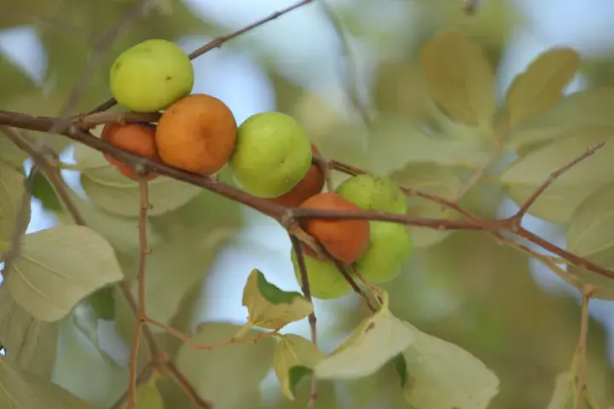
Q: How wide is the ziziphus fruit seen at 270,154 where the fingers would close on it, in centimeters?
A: approximately 2.4 cm
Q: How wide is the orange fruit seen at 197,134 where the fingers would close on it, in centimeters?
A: approximately 2.2 cm
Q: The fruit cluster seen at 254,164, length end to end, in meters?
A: approximately 0.095 m
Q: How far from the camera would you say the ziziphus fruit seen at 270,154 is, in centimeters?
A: approximately 28.5 cm
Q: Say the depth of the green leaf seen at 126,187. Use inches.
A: approximately 13.9 in
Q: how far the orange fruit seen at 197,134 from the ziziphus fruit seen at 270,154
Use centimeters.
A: approximately 2.1 cm
